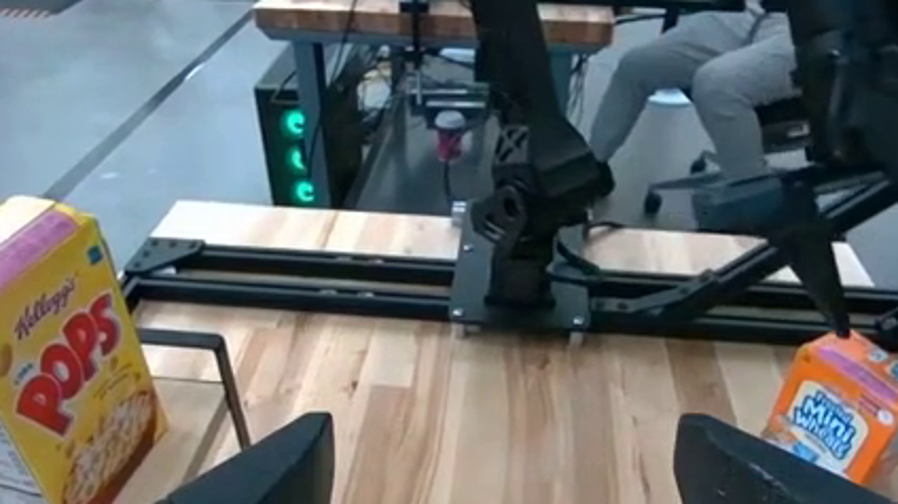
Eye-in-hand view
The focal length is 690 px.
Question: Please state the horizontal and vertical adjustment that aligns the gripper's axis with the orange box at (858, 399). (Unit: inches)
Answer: To center the orange box at (858, 399) on the tool axis, the gripper moves 9.4in to the right and 5.1in down.

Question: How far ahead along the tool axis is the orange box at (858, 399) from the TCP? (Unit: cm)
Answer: Roughly 28.3cm.

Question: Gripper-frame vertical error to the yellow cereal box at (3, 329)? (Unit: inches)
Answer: The up/down offset of the yellow cereal box at (3, 329) from the tool axis, in the tool frame, is 1.0in down.

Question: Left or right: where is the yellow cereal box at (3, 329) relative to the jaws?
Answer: I'd say left.

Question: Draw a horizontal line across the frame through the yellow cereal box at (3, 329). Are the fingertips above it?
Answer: No.

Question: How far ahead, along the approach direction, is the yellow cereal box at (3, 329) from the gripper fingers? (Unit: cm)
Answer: Estimated 12.2cm.

